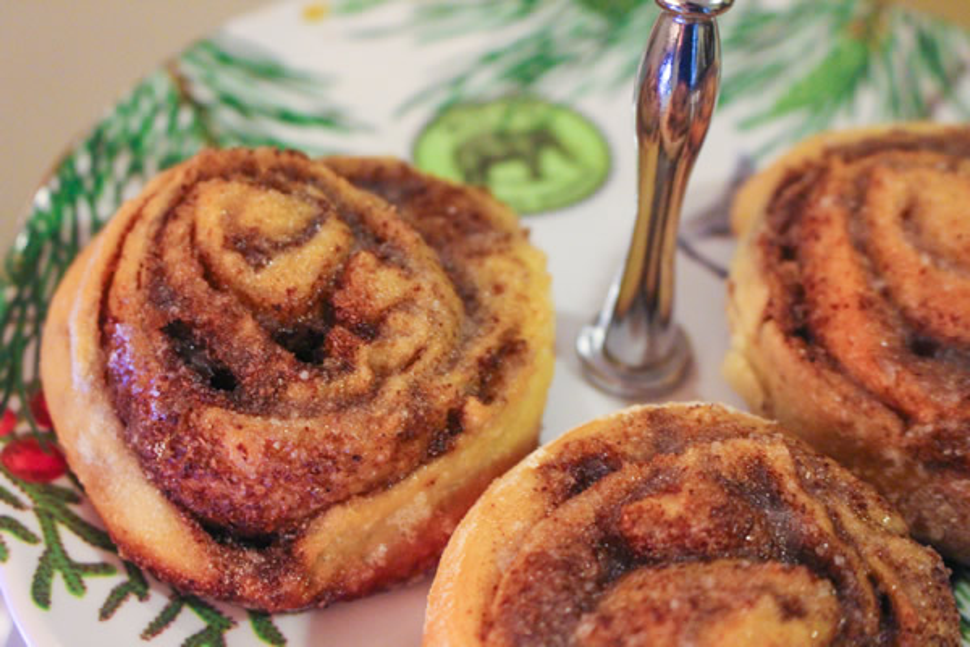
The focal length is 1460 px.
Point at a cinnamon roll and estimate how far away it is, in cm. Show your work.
Location: (295, 372)
Opposite edges: (62, 440), (547, 295)
Apparent span = √((547 - 62)² + (440 - 295)²) = 506 px
True span ≈ 8.0 cm
Depth = focal length · true span / apparent span = 1460 · 8.0 / 506 = 23.1 cm
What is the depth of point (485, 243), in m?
0.256
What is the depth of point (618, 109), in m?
0.322
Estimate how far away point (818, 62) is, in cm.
33.0
